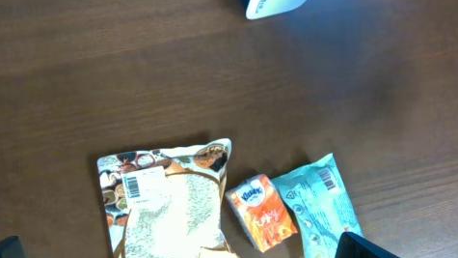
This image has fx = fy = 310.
How much distance separates the camera from the snack bag at (254, 198), in millimeters?
Answer:
351
need width of the snack bag at (254, 198)
(Unit: millimeters)
Answer:
52
From the image, estimate how long the snack bag at (254, 198) really is. (Unit: millimeters)
Answer:
76
